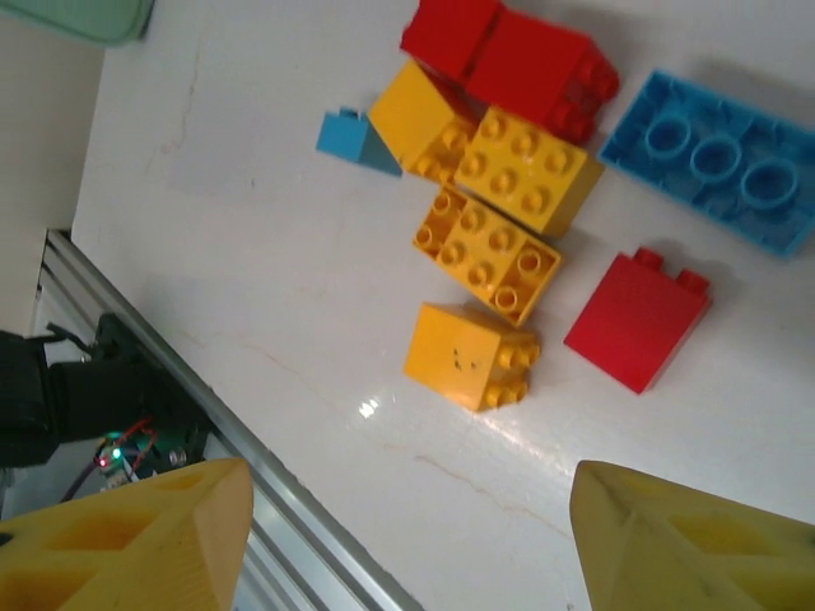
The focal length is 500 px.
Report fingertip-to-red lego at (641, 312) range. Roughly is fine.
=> I'd put it at 11 centimeters.
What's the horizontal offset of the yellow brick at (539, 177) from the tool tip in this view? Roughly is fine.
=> 5 centimeters to the right, roughly.
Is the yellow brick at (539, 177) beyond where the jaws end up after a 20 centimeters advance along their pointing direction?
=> No.
